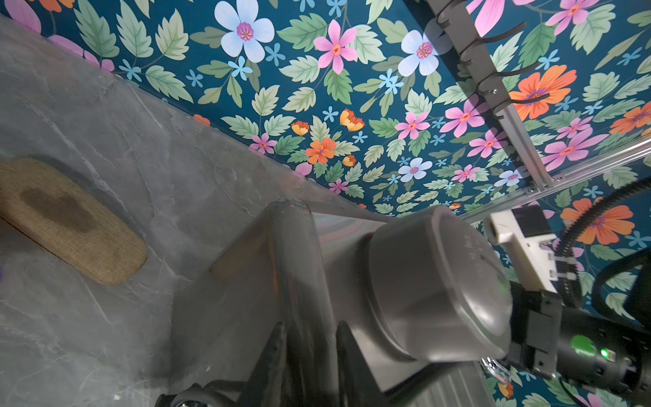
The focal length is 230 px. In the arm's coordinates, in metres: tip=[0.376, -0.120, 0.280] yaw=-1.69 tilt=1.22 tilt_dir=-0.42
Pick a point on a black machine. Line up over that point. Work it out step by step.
Black machine: at (573, 346)
Where the gripper would land: (315, 333)
Gap right in the image ~ 0.228 m
Gap up in the image ~ 0.007 m, after correcting for the viewing angle (in raw pixels, the point is below the landing spot)
Image right, in the arm's axes = (cos(yaw), sin(yaw)) = (cos(-1.69), sin(-1.69)) = (-0.119, -0.993)
Image up, in the arm's axes = (-sin(yaw), cos(yaw)) = (0.993, -0.119)
Move = gap right * image right + gap up * image up = 0.228 * (-0.119, -0.993) + 0.007 * (0.993, -0.119) = (-0.020, -0.227) m
Goal = tip + move = (0.376, -0.120) + (-0.020, -0.227) = (0.356, -0.347) m
Length of the move = sqrt((-0.020)**2 + (-0.227)**2) = 0.228 m
Lined up already (within 0.02 m)? 0.228 >= 0.02, so no
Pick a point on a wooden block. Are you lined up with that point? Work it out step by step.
Wooden block: at (48, 208)
Where the gripper would land: (315, 333)
Gap right in the image ~ -0.156 m
Gap up in the image ~ 0.117 m
Image right, in the arm's axes = (cos(yaw), sin(yaw)) = (cos(-1.69), sin(-1.69)) = (-0.119, -0.993)
Image up, in the arm's axes = (-sin(yaw), cos(yaw)) = (0.993, -0.119)
Move = gap right * image right + gap up * image up = -0.156 * (-0.119, -0.993) + 0.117 * (0.993, -0.119) = (0.135, 0.141) m
Goal = tip + move = (0.376, -0.120) + (0.135, 0.141) = (0.511, 0.021) m
Length of the move = sqrt(0.135**2 + 0.141**2) = 0.195 m
Lined up (within 0.02 m)? 0.195 >= 0.02, so no
